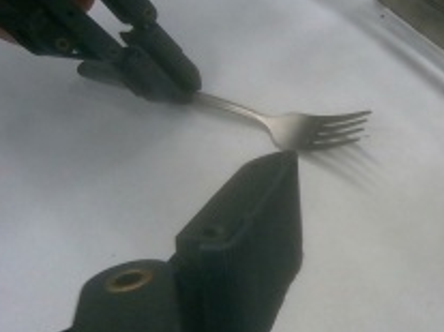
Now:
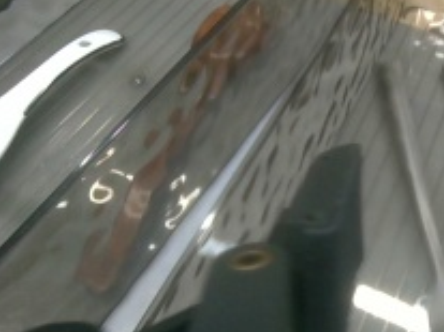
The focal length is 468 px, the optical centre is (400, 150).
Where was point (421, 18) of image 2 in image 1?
out of view
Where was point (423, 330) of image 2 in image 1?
out of view
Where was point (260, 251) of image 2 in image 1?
on the gripper
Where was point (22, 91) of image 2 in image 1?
out of view
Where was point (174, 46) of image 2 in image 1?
out of view
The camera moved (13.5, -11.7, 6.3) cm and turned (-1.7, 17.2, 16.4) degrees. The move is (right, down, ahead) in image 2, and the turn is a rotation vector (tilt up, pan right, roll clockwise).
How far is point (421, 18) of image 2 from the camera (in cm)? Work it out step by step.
In image 1: out of view, so can't triangulate
Depth ≈ 30.0 cm
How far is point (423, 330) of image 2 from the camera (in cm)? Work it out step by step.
In image 1: out of view, so can't triangulate
Depth ≈ 20.6 cm
